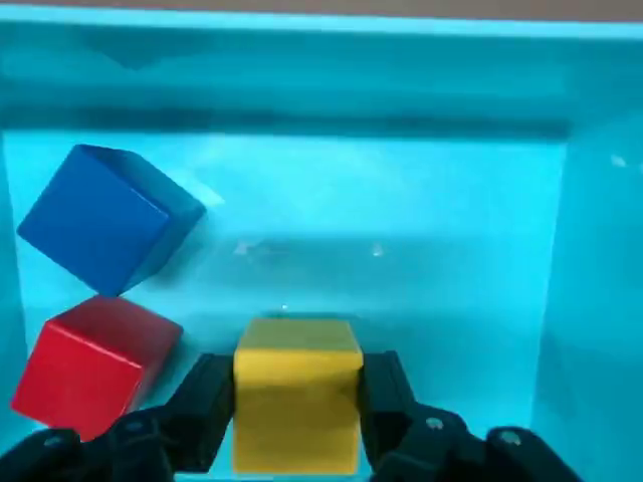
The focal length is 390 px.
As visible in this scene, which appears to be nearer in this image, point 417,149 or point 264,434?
point 264,434

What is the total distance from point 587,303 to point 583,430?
0.206ft

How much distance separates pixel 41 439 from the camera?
0.09 m

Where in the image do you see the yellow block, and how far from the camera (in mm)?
(297, 406), 136 mm

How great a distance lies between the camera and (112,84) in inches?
6.48

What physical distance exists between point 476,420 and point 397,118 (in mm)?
185

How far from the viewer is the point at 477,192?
21.1cm

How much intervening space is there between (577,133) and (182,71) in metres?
0.19

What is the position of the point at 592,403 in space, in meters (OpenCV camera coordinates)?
(0.129, 0.076, 0.185)

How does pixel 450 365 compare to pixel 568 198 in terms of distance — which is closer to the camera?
pixel 568 198

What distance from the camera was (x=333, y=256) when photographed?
0.709 ft

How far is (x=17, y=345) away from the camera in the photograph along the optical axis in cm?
21.8

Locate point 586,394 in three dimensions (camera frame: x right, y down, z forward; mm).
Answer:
(128, 73, 189)

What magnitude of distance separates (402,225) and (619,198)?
0.325 ft

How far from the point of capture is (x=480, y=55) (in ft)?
0.40

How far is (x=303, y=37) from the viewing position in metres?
0.11

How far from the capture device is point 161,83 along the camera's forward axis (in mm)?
161

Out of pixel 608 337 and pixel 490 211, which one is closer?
pixel 608 337

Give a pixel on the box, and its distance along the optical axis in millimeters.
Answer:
(301, 71), 141 millimeters
